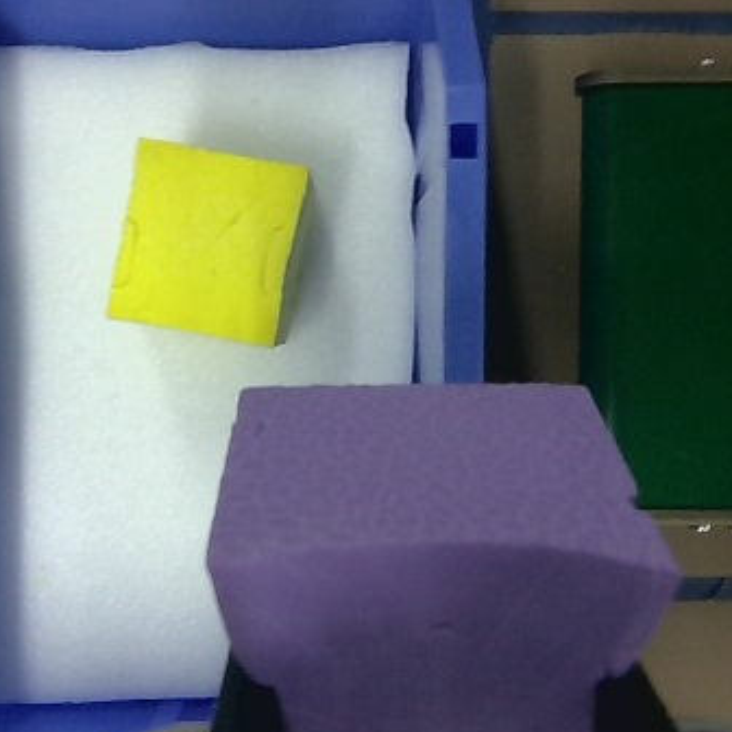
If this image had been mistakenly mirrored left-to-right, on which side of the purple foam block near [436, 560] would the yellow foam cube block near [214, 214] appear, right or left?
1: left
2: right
2: right
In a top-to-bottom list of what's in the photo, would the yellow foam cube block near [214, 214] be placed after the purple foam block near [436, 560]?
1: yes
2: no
2: no
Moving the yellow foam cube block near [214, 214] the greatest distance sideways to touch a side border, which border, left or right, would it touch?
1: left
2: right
2: right
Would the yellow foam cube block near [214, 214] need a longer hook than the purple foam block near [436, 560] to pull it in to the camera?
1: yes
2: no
1: yes
